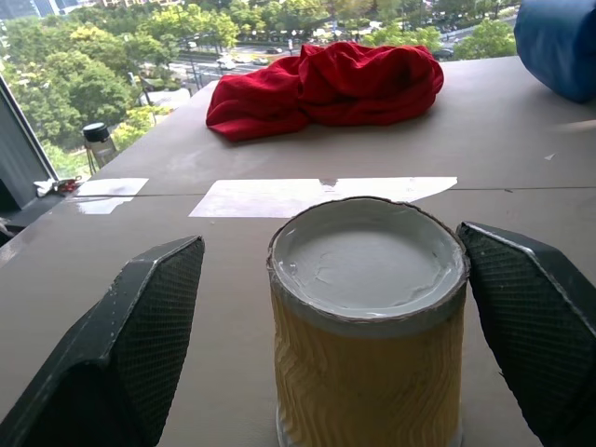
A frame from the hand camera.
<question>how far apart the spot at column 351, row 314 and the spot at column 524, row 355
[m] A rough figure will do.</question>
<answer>0.03 meters</answer>
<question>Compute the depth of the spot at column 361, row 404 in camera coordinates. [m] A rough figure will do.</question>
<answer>0.09 meters</answer>
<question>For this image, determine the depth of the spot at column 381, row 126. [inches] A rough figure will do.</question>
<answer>15 inches</answer>
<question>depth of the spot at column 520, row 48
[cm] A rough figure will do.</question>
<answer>43 centimeters</answer>
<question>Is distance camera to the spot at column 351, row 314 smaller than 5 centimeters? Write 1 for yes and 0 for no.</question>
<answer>0</answer>
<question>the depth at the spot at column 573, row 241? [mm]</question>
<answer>200 millimeters</answer>
